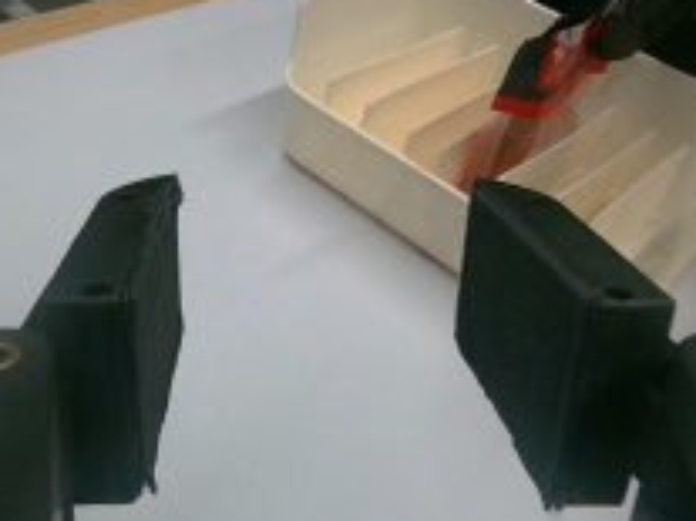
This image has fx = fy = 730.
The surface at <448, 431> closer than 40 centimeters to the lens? Yes.
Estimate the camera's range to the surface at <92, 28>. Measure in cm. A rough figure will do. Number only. 53
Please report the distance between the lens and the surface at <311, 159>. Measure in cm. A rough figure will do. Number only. 41
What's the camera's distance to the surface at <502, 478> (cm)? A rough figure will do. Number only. 30
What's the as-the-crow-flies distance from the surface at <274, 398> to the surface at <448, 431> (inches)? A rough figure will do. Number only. 3
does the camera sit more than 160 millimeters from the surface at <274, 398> Yes.
